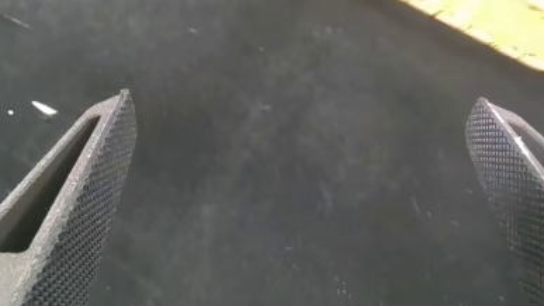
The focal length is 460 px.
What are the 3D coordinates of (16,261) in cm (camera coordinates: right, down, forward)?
(-4.4, 1.9, 7.8)

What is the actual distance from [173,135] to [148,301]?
0.121m

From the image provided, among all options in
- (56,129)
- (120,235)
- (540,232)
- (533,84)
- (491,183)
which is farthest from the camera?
(533,84)

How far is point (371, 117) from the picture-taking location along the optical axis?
0.381 metres

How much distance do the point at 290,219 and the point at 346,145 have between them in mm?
78

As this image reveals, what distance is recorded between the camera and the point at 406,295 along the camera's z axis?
1.075 feet

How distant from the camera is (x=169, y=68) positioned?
0.373 meters

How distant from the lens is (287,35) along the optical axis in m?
0.402

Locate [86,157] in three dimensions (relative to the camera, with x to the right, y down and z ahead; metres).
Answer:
(-0.041, 0.001, 0.099)

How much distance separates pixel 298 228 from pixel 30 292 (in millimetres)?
270

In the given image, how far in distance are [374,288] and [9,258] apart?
286mm

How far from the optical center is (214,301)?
309 millimetres

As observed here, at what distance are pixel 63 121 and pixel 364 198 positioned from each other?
0.774 feet

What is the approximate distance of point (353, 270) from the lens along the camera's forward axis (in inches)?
12.98

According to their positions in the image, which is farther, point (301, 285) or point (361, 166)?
point (361, 166)

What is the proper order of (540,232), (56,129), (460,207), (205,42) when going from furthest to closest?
(205,42)
(460,207)
(56,129)
(540,232)

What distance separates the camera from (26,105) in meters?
0.343

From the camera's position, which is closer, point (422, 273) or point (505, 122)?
point (505, 122)

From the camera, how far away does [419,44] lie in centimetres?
42.0

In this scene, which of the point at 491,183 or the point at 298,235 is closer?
the point at 491,183

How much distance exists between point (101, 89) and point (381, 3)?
10.55 inches

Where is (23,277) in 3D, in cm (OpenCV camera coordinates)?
(-4.1, 2.0, 7.5)

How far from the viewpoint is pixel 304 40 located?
0.402 m
